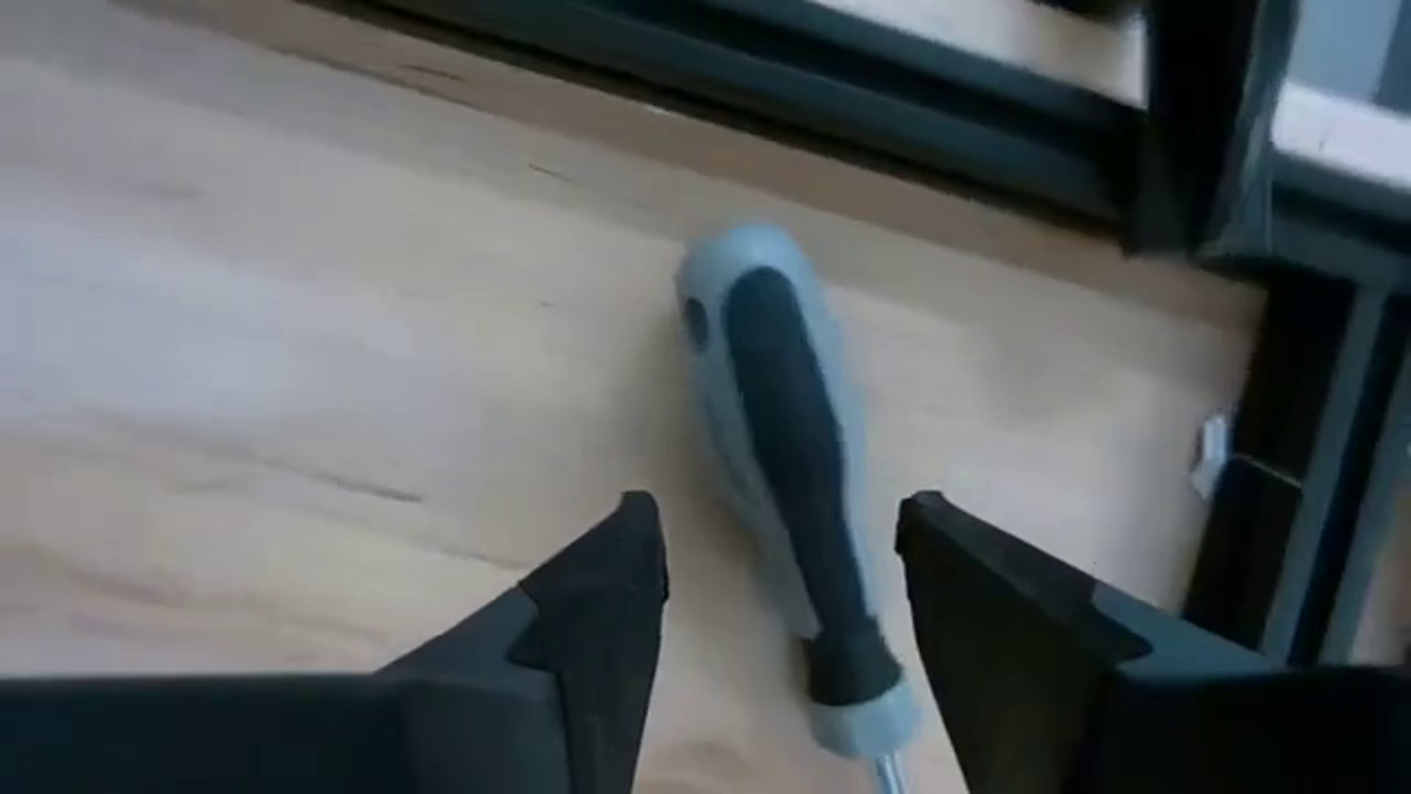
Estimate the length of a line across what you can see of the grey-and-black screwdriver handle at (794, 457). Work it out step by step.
Real span: about 10.5 cm
Edges: (725, 233), (887, 753)
Span in pixels = sqrt((887 - 725)^2 + (753 - 233)^2) = 545 px
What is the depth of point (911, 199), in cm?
15.0
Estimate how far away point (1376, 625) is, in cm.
15.2
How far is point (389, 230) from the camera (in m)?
0.142
